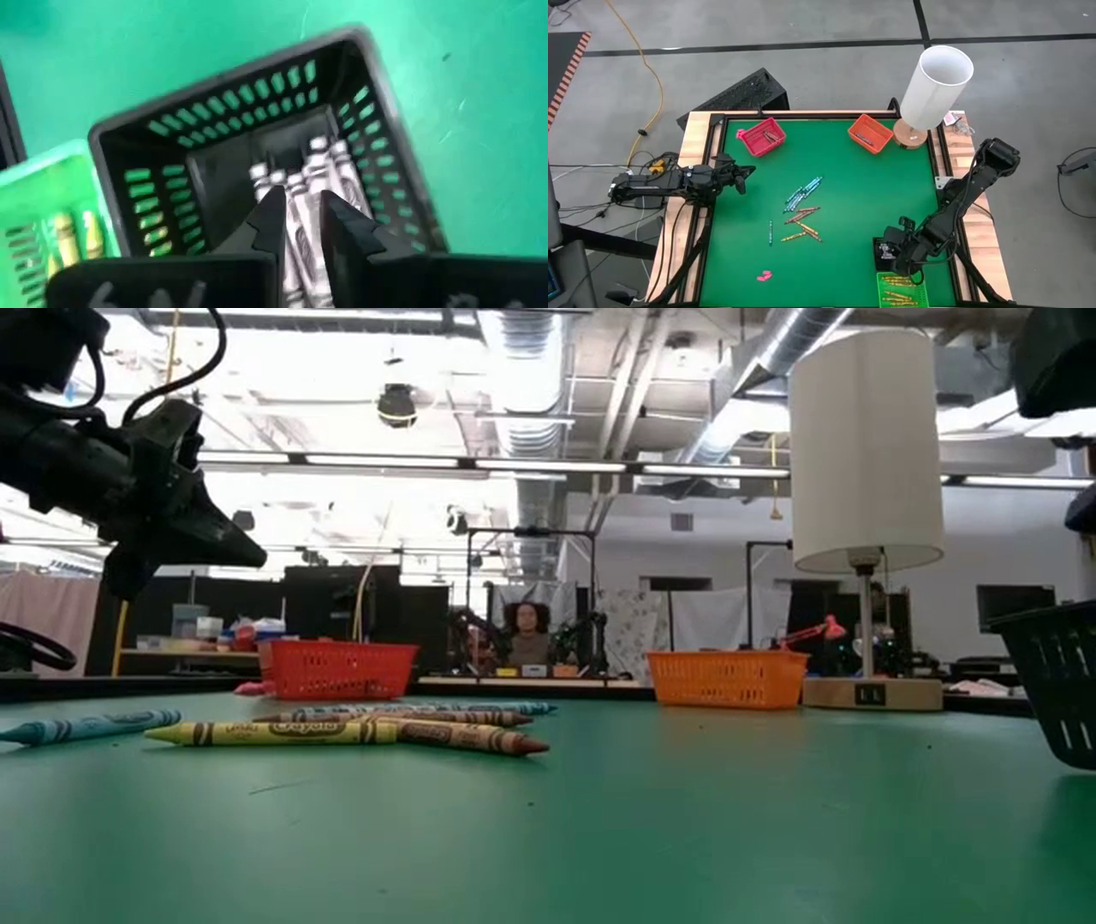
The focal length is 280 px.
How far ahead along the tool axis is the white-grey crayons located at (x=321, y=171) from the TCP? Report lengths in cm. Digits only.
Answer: 3.1
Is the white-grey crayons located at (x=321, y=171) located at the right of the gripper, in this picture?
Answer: yes
